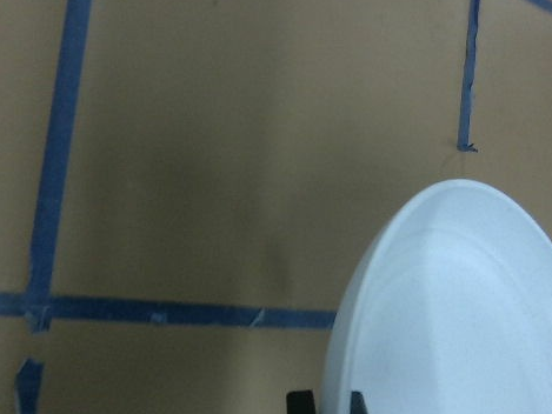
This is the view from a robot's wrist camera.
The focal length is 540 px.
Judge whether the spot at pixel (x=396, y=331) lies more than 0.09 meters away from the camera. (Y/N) Y
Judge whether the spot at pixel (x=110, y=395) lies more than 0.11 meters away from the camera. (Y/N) Y
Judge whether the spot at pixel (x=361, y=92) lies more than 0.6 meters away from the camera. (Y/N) N
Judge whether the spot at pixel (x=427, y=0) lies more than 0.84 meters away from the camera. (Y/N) N
